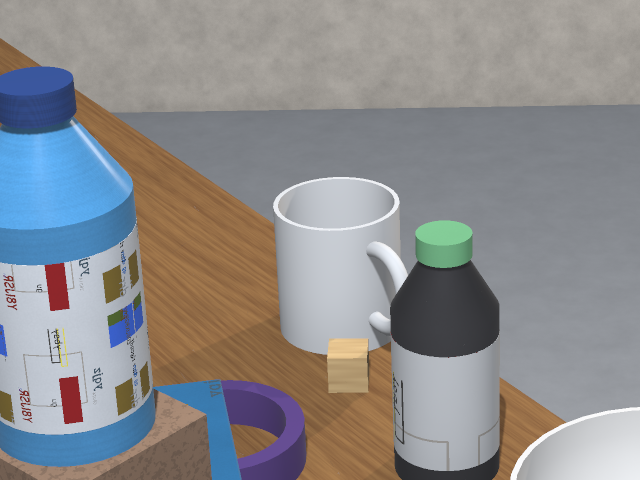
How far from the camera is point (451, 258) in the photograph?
91.7 centimetres

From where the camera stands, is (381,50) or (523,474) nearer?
(523,474)

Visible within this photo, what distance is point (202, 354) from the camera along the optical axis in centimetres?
111.4

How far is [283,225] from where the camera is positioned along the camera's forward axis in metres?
1.08

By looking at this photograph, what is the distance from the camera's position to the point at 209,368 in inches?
43.22

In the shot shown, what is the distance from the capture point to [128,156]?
140.3 centimetres

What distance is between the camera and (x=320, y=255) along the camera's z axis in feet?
3.53

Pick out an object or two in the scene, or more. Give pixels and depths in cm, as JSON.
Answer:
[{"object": "block", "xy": [348, 365], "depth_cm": 105.6}, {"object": "mug", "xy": [337, 262], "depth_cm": 107.7}]

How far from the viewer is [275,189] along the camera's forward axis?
141.66 inches

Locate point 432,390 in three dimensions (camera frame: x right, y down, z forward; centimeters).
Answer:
(6.0, 8.0, 93.7)

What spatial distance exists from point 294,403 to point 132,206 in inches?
13.94

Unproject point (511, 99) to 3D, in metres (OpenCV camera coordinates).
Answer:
(0.428, -0.314, 3.937)

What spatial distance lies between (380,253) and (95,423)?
40.1cm

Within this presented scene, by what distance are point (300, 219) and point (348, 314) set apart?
0.08m

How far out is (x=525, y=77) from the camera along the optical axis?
391.2cm

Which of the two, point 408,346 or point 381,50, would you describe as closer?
point 408,346

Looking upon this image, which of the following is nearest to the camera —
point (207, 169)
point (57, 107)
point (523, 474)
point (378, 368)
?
point (57, 107)

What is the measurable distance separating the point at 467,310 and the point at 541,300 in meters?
2.23
